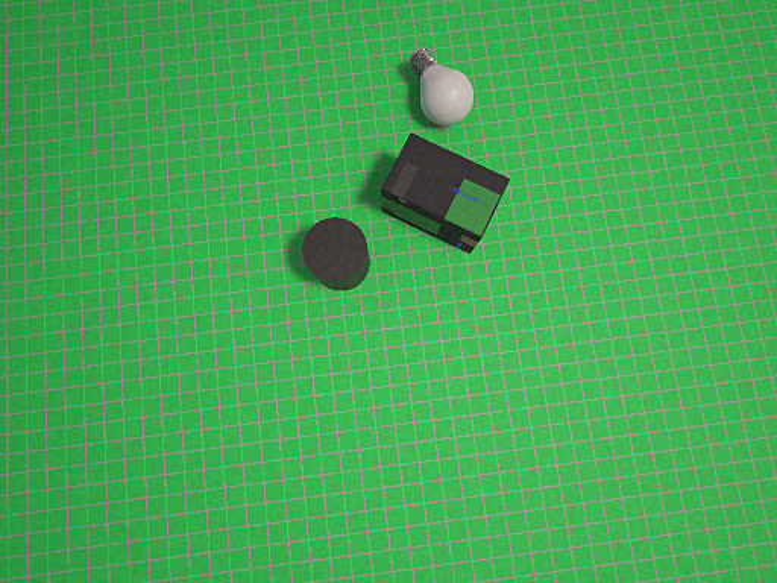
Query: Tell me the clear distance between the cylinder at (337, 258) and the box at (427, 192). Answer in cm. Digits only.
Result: 2.7
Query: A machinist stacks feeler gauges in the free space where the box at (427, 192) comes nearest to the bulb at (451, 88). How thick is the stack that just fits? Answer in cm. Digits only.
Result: 3.0
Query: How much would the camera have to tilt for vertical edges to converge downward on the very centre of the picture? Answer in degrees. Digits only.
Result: 9
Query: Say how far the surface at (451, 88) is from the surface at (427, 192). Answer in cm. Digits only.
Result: 8.0
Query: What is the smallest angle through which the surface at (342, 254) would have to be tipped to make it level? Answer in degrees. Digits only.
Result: 0
